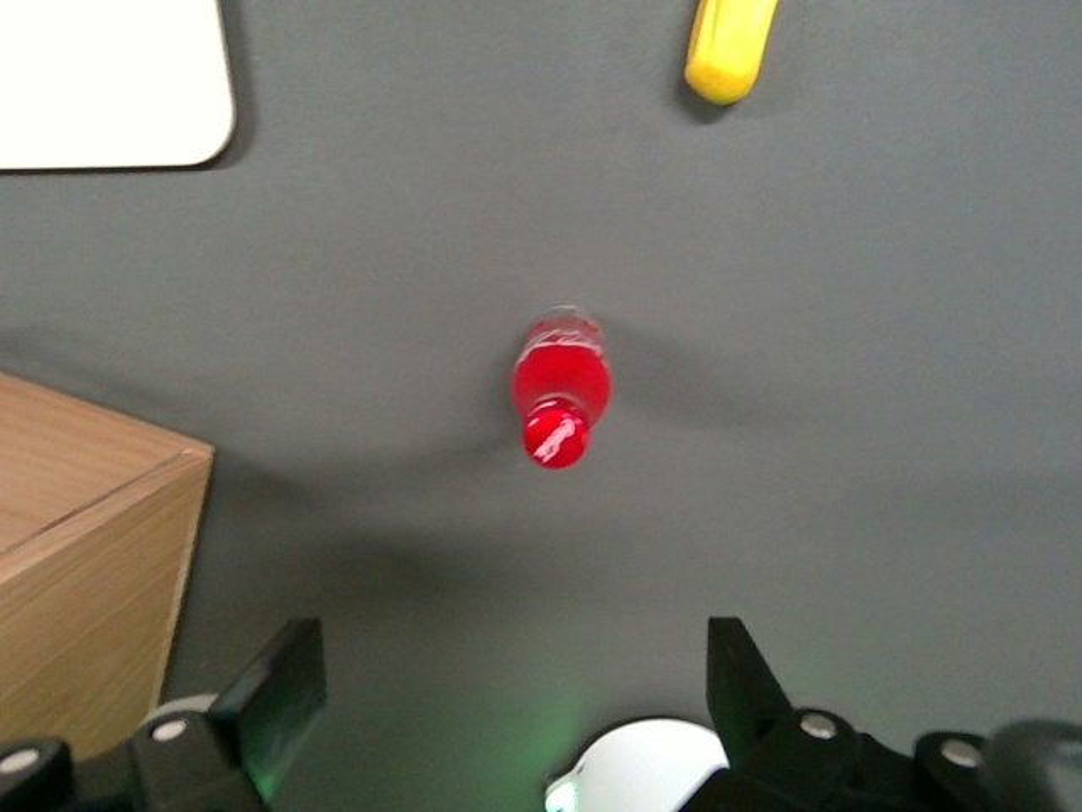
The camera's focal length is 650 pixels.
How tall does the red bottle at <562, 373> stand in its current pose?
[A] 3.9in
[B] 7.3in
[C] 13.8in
B
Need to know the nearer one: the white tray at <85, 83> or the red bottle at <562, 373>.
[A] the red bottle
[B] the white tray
A
